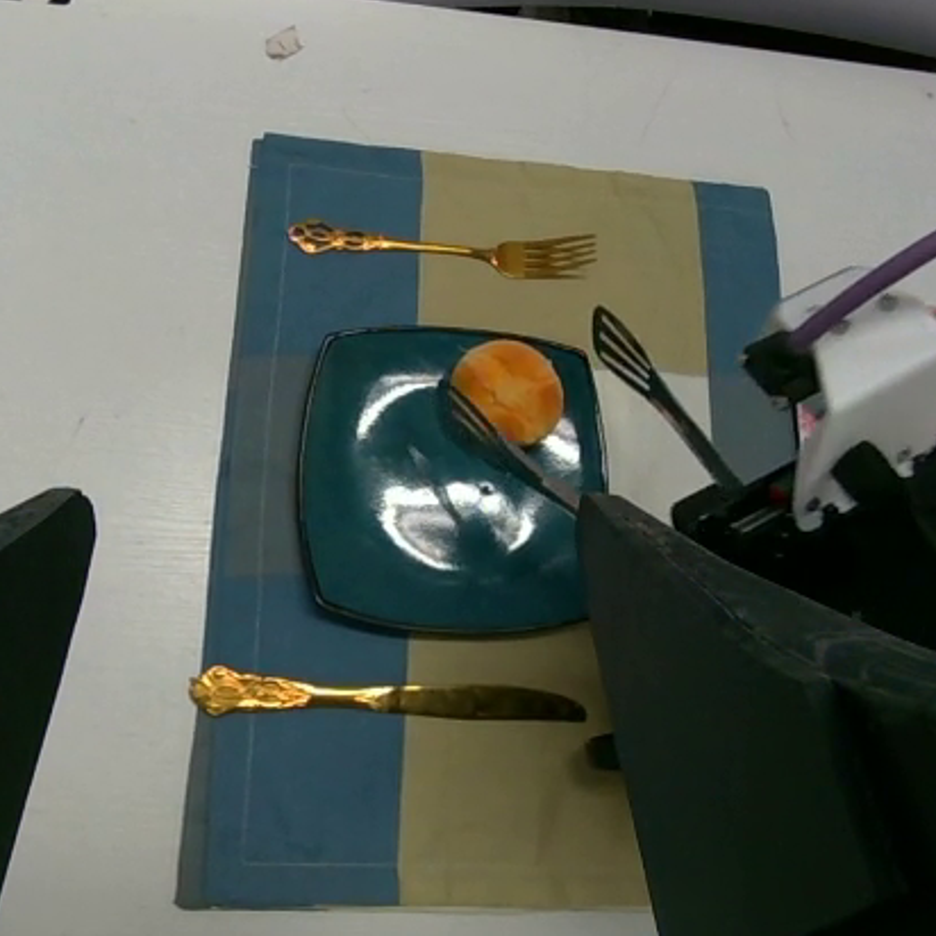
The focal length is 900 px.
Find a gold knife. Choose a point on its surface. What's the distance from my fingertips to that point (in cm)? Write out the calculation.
Where the fingertips would meet: pixel (330, 513), depth ~ 14.9 cm
Gold knife: pixel (380, 700), depth ~ 50.4 cm
Forward = object depth - fingertip depth = 50.4 - 14.9 = 35.5 cm
Right of the fingertips ~ 1.6 cm
Down from the fingertips ~ 14.6 cm
Total distance = sqrt(forward**2 + right**2 + down**2) = sqrt(35.5**2 + 1.6**2 + 14.6**2) = 38.4 cm
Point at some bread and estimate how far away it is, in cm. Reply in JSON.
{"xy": [510, 387], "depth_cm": 52.2}
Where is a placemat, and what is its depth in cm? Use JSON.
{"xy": [266, 314], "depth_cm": 56.8}
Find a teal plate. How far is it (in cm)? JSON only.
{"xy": [380, 519], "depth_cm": 51.5}
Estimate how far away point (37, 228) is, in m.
0.570
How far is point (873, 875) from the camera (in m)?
0.064
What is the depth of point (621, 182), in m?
0.628
